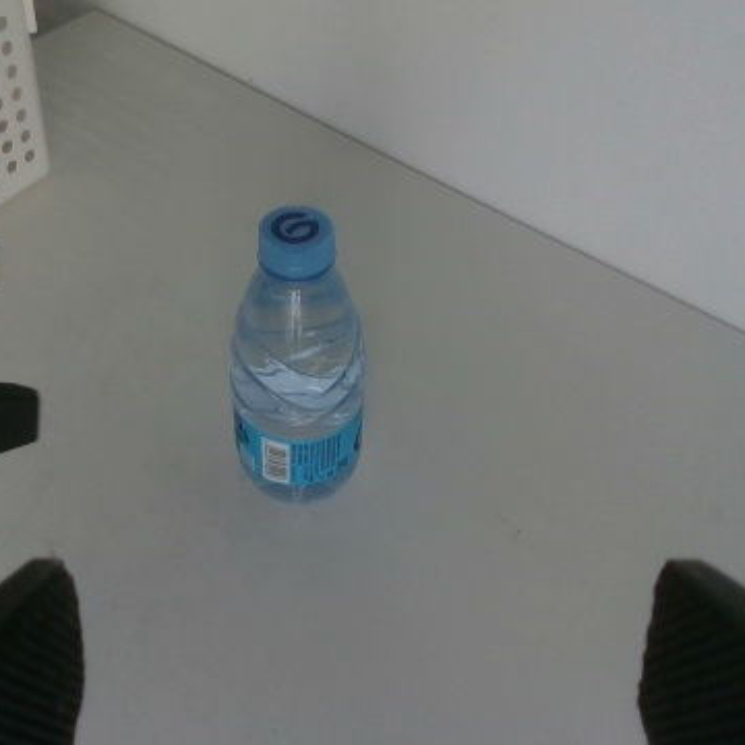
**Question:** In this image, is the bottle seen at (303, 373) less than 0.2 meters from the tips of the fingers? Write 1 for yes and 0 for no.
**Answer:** 0

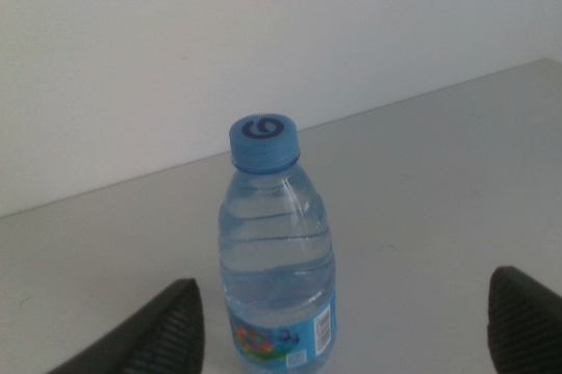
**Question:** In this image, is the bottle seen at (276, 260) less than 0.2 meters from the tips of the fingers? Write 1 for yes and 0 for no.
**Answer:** 1

